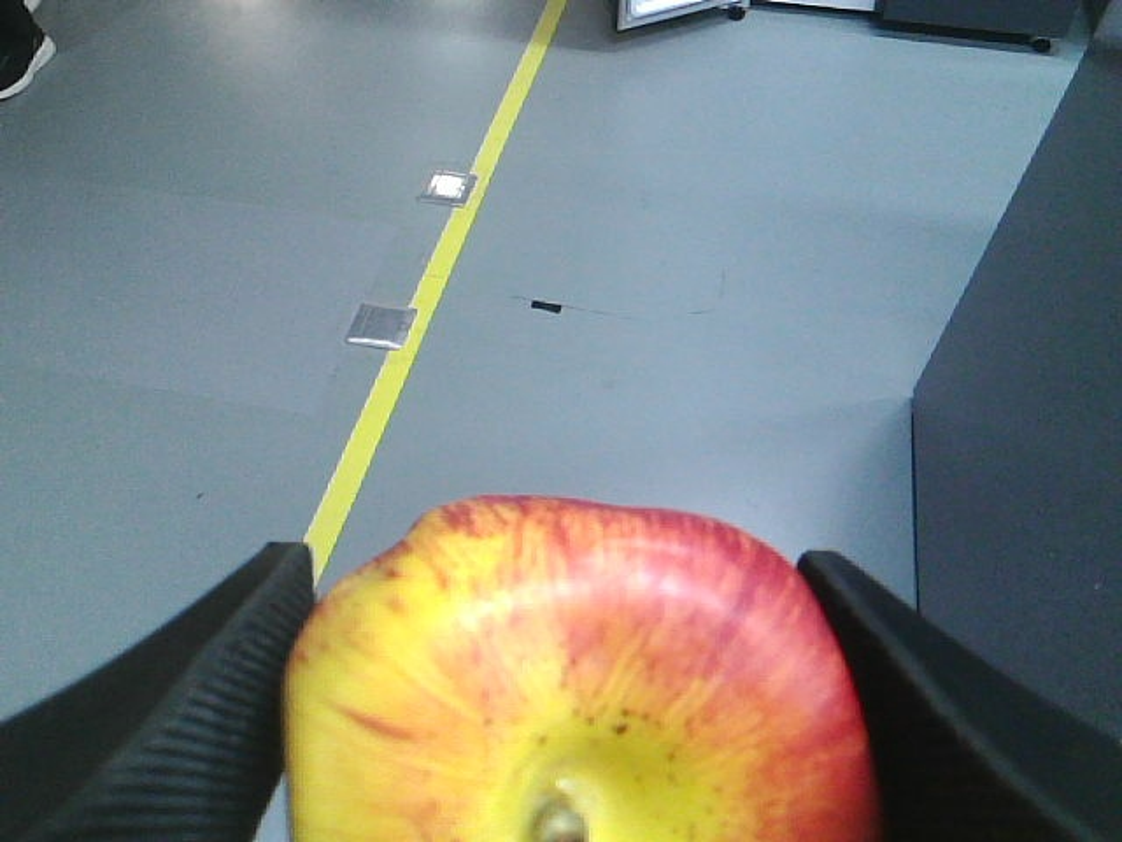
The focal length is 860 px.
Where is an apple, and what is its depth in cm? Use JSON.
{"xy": [551, 670], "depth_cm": 9.5}
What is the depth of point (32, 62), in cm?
235.9
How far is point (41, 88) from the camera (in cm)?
233.3
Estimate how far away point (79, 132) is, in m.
2.197
